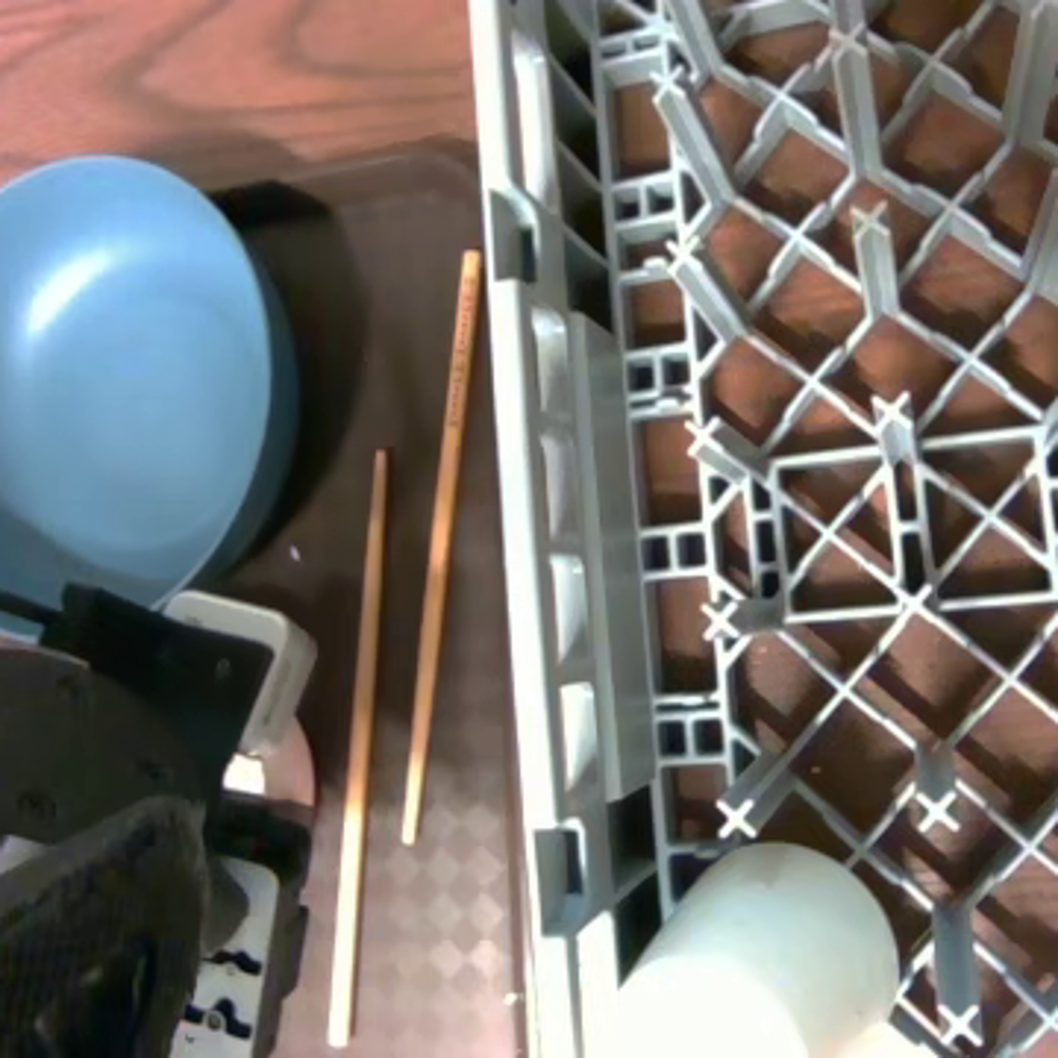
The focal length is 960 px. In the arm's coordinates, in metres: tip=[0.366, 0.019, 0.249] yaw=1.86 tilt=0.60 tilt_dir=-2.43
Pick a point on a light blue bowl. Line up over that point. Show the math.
Light blue bowl: pixel (89, 392)
Spot straight below the gripper: (853, 700)
Offset right in the image ≈ -0.346 m
Offset up in the image ≈ 0.132 m
Image right, in the arm's axes = (cos(yaw), sin(yaw)) = (cos(1.86), sin(1.86)) = (-0.285, 0.958)
Image up, in the arm's axes = (-sin(yaw), cos(yaw)) = (-0.958, -0.285)
Move = offset right · image right + offset up · image up = -0.346 · (-0.285, 0.958) + 0.132 · (-0.958, -0.285) = (-0.028, -0.369) m
Goal = tip + move = (0.366, 0.019) + (-0.028, -0.369) = (0.338, -0.350) m
Distance to move = √((-0.028)² + (-0.369)²) = 0.370 m
Lined up before moving (within 0.02 m)? 0.370 ≥ 0.02, so no
